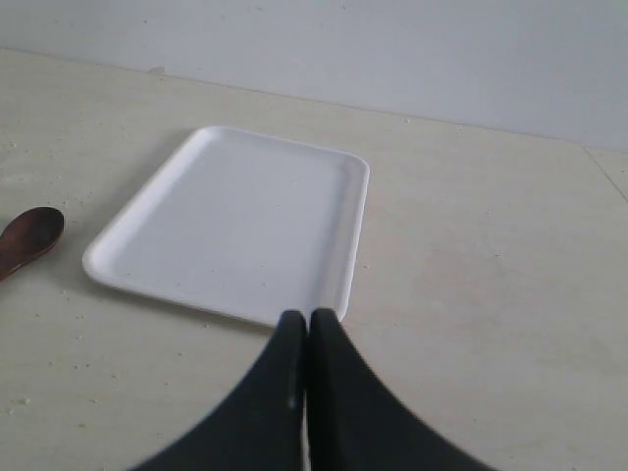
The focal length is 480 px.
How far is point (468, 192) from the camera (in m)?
0.53
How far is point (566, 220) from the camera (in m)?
0.51
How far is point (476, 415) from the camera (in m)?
0.30
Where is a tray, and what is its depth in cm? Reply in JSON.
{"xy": [242, 228], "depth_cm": 41.9}
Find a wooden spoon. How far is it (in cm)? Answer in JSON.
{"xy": [33, 233], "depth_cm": 37.0}
